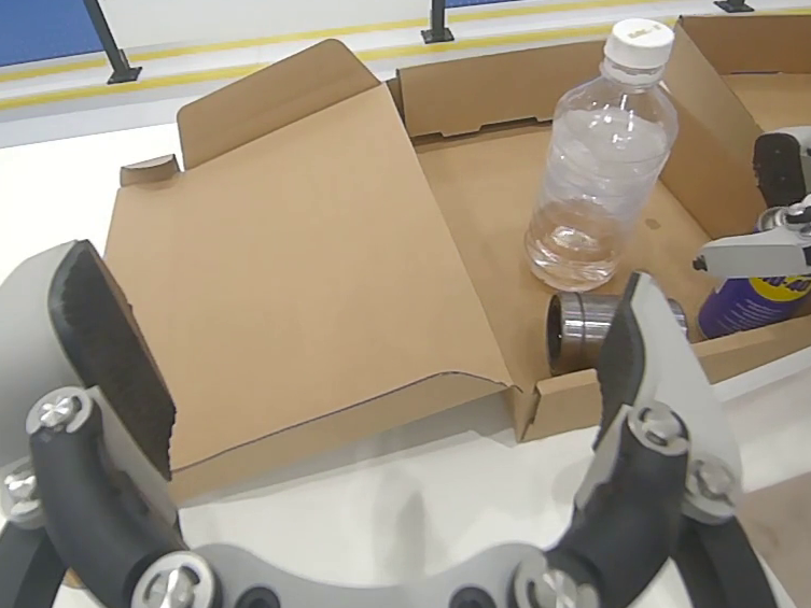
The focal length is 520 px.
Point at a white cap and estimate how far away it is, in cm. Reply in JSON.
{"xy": [640, 42], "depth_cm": 24.5}
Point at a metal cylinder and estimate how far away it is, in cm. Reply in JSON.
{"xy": [577, 319], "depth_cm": 29.7}
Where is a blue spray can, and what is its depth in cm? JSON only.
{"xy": [745, 302], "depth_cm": 29.5}
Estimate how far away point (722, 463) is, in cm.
8.0
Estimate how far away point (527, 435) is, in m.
0.30
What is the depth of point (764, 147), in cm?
29.0
